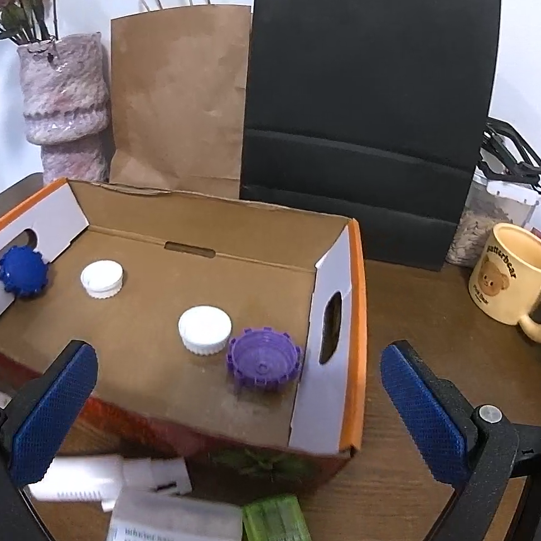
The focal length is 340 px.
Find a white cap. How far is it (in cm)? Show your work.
Pixel: (206, 327)
Opposite edges: (178, 330), (231, 330)
Size in the image = 231 - 178 = 53 px
Real size ≈ 4.0 cm
Distance from the camera = focal length × real size / size in the image = 340 × 4.0 / 53 = 25.7 cm
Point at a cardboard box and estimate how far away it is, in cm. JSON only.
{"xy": [286, 269], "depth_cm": 34.7}
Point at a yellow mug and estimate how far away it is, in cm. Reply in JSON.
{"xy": [516, 269], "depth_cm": 25.3}
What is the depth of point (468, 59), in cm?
23.8
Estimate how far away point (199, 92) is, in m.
0.37
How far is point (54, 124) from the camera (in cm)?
38.4
